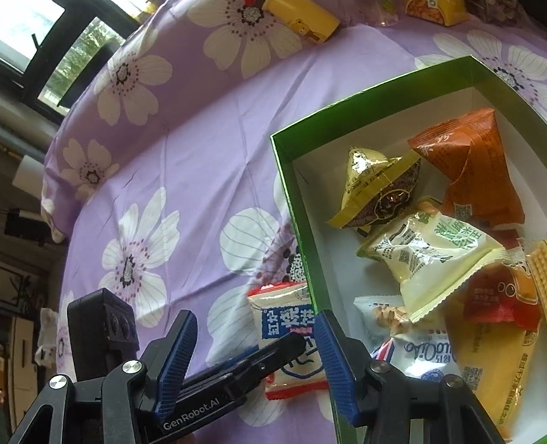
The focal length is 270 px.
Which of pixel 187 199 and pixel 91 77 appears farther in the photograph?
pixel 91 77

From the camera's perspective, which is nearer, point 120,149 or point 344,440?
point 344,440

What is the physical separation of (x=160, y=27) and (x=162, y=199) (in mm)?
370

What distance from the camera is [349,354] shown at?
8.2cm

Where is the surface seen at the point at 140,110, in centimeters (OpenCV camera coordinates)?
(-29.1, -25.6, 50.5)

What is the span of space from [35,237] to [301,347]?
1.585m

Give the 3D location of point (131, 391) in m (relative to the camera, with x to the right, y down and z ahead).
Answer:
(-0.042, 0.050, 0.059)

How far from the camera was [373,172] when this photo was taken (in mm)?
172

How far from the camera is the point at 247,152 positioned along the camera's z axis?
0.329m

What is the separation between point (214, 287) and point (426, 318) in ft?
0.677

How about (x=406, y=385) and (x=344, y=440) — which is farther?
(x=344, y=440)

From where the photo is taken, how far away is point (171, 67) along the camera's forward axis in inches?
17.56

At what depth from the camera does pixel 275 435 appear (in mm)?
164

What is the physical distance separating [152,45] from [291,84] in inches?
12.58

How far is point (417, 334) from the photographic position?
118 millimetres

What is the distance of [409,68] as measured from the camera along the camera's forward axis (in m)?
0.253

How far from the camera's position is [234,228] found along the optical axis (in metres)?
0.287

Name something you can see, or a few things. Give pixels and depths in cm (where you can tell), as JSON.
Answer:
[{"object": "gold pyramid pack", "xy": [375, 184], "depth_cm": 17.4}, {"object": "orange pyramid pack", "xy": [470, 159], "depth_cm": 13.3}, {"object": "yellow bear-print bottle", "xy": [297, 11]}, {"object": "pale green-printed bag", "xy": [431, 249], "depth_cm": 13.8}, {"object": "clear nut pack", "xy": [388, 319]}, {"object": "small red pack", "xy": [495, 297]}]
